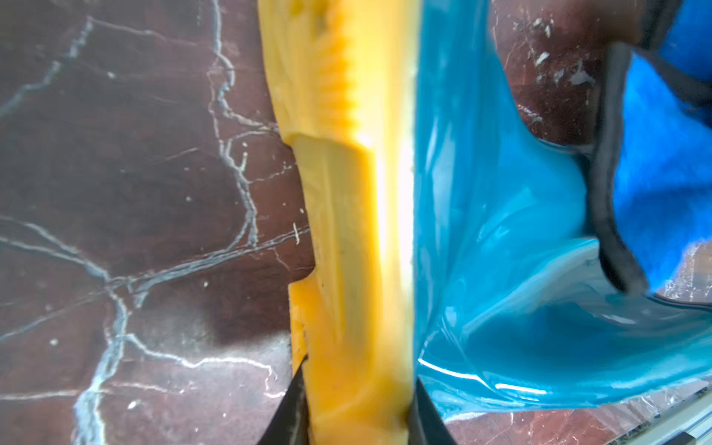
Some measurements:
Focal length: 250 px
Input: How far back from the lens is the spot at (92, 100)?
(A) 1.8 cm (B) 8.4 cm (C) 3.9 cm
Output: (B)
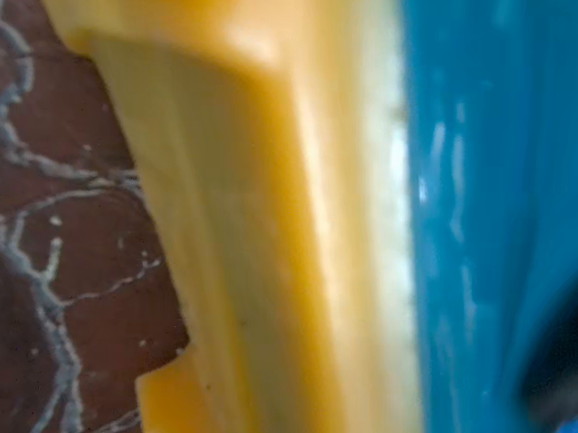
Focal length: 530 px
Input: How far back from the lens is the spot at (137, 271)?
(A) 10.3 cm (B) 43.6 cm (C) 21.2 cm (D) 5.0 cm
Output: (A)
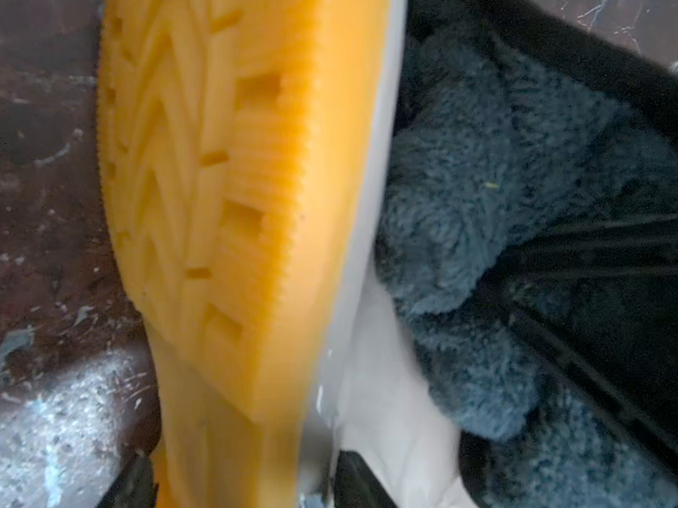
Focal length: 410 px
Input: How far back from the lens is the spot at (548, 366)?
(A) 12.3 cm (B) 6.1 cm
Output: (A)
